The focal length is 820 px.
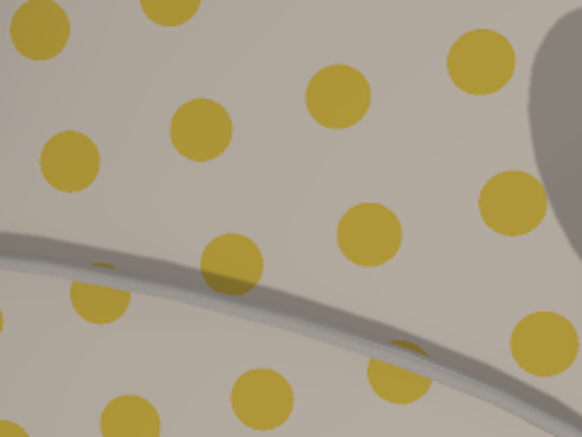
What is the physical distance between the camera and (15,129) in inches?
7.07

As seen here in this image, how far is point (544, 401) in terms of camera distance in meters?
0.180

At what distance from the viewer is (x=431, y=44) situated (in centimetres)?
17.9

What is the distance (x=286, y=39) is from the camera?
17.9 cm

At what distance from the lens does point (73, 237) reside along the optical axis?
180 mm

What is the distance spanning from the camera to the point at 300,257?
18.0cm

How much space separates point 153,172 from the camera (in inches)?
7.07

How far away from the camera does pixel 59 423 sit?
18.1 cm

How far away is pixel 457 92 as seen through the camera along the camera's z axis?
0.586ft
